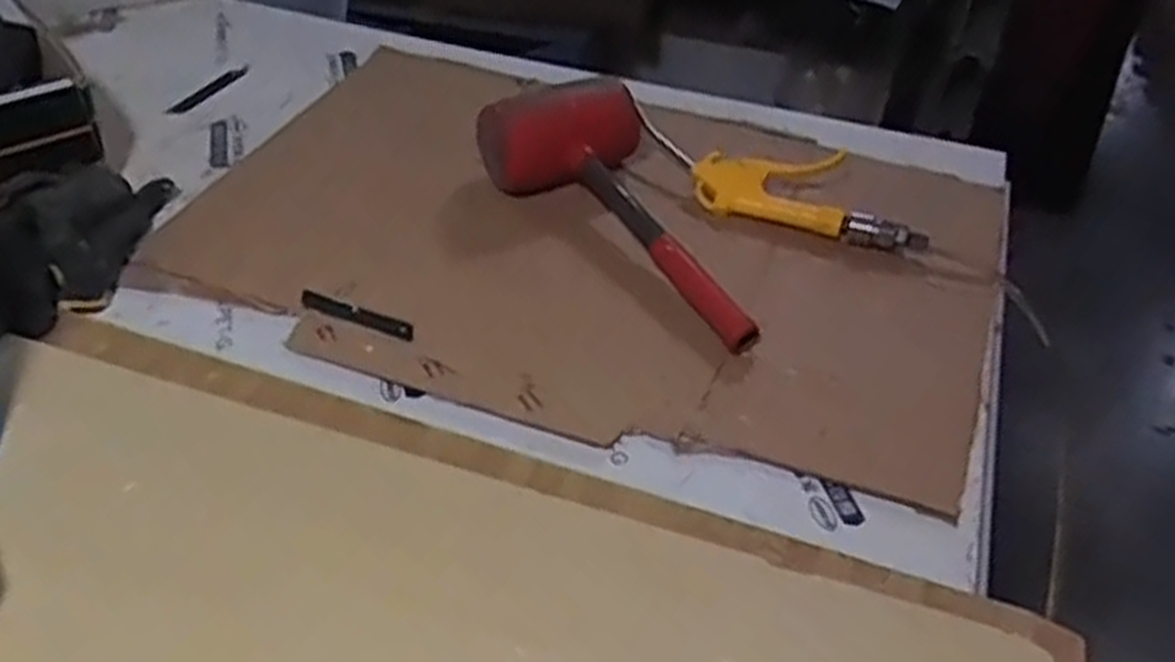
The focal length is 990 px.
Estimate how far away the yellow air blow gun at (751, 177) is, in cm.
85.0
